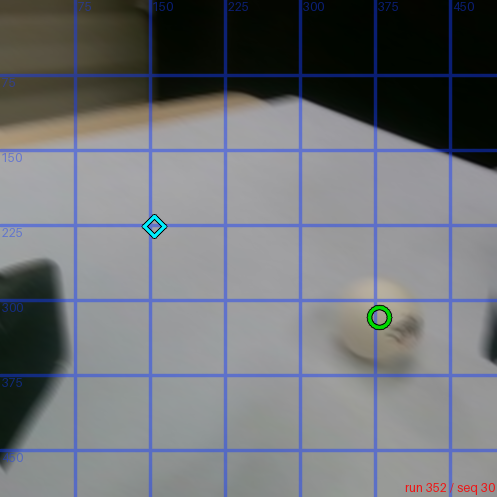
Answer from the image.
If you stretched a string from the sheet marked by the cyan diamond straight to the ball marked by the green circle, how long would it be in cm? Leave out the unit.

16.2

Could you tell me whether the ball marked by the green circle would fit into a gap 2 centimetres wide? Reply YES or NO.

NO

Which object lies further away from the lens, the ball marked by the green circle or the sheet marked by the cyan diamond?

sheet

